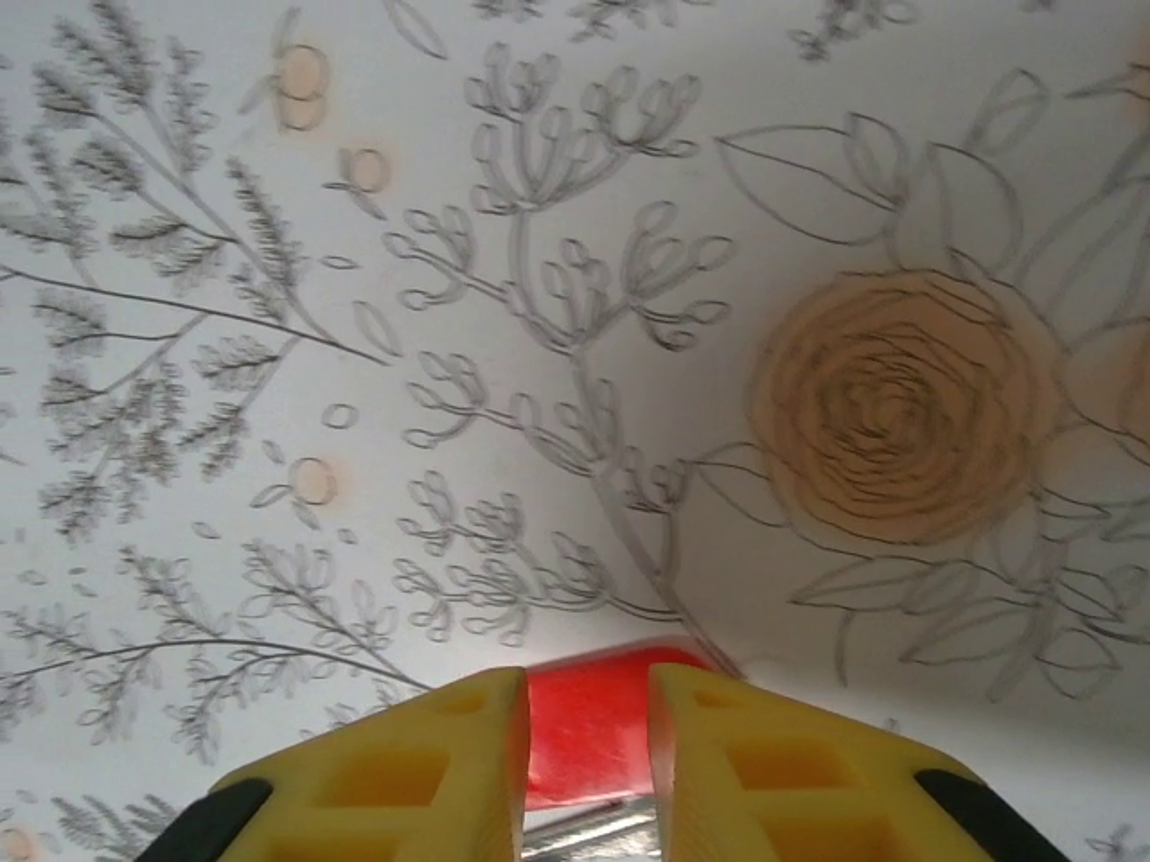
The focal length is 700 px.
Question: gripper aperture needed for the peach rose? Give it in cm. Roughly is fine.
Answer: 4 cm

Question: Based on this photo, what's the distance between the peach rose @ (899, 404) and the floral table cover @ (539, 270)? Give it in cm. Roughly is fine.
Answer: 6 cm

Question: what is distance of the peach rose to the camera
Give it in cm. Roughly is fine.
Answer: 10 cm

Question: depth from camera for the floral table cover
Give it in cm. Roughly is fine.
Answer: 11 cm

